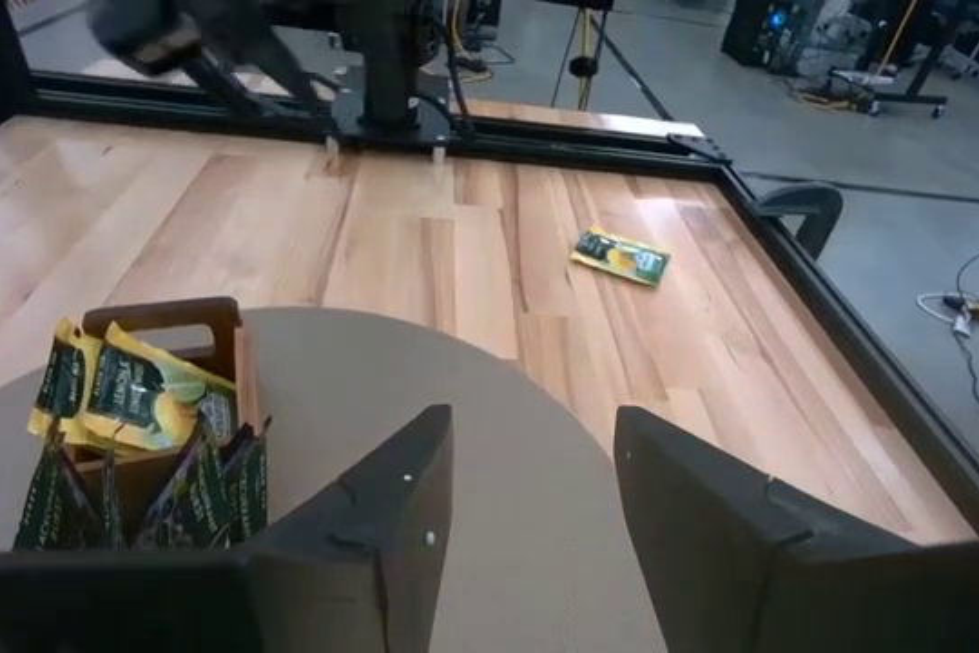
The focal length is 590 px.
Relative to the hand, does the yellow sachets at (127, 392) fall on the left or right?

left

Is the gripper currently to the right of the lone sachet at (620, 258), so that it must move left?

no

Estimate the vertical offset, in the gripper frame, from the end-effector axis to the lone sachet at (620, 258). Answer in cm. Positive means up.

-6.3

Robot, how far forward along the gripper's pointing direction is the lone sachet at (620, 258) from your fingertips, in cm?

39.5

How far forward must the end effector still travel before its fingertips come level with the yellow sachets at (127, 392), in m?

0.136

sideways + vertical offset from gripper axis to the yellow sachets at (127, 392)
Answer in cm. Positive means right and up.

(-17.0, -6.1)

